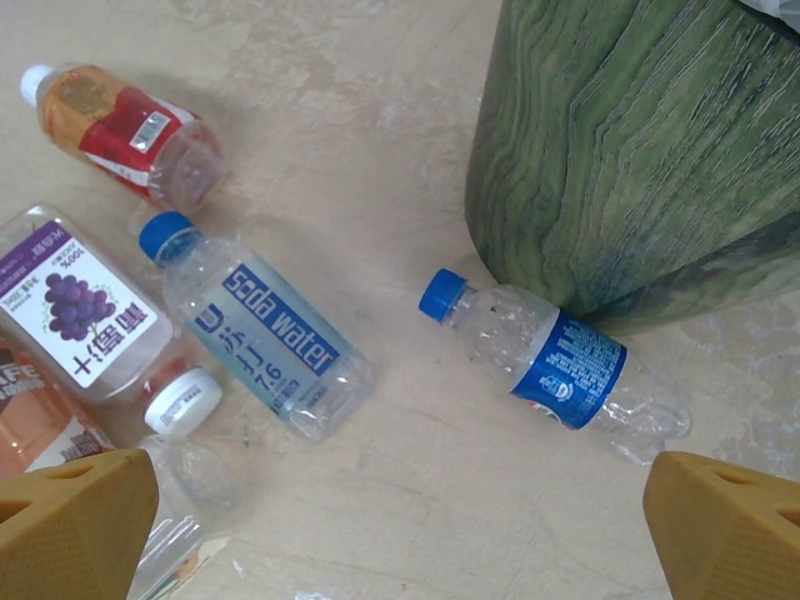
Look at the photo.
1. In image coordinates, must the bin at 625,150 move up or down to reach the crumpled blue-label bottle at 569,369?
down
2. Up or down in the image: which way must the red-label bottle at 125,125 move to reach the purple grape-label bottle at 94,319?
down
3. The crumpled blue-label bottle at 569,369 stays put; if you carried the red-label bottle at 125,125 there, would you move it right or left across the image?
right
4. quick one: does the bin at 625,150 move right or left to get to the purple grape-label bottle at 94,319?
left
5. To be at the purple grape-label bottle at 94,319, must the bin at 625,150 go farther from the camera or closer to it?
farther
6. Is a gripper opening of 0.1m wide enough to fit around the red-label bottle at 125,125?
yes
